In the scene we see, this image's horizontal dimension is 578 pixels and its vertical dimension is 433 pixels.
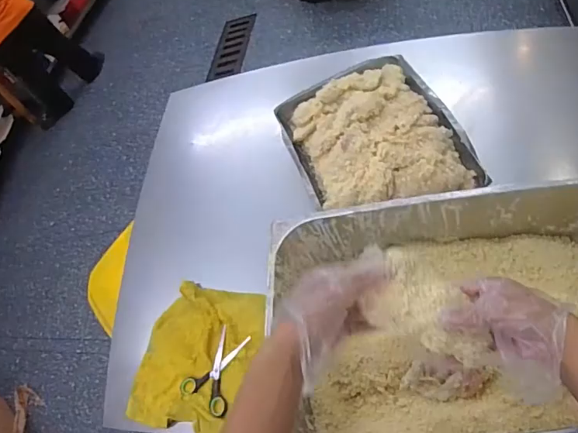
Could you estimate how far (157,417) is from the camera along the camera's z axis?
75.1cm

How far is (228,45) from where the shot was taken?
2536 millimetres

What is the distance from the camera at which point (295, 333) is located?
0.435 meters

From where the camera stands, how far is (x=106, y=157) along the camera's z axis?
2.468 m

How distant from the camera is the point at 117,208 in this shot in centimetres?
232.2

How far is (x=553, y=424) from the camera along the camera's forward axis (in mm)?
478

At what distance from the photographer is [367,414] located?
58.9cm

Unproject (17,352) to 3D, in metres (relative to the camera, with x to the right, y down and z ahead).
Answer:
(-1.416, 0.637, 2.085)

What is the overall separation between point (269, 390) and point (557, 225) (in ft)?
1.542

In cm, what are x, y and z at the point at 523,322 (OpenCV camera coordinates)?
(21.5, 9.7, 39.7)

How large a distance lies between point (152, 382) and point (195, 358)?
3.97 inches

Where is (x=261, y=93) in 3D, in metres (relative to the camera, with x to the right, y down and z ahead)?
(-0.072, -0.291, 1.109)

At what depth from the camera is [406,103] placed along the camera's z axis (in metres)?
0.784

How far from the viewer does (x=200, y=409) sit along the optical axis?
0.722 m

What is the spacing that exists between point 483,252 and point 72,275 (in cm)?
208.9
